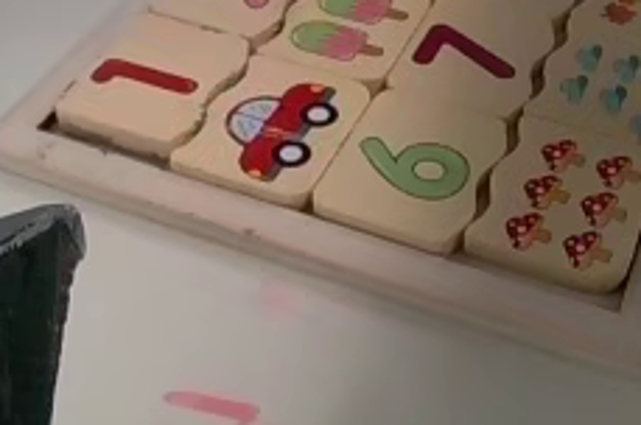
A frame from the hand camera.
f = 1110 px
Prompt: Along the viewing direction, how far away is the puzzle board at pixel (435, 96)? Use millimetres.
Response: approx. 222 mm

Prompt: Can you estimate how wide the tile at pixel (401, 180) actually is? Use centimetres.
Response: approx. 2.6 cm

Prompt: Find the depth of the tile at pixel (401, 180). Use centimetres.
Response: approx. 20.4 cm

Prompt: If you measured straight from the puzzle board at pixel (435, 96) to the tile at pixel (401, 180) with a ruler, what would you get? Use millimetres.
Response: approx. 25 mm

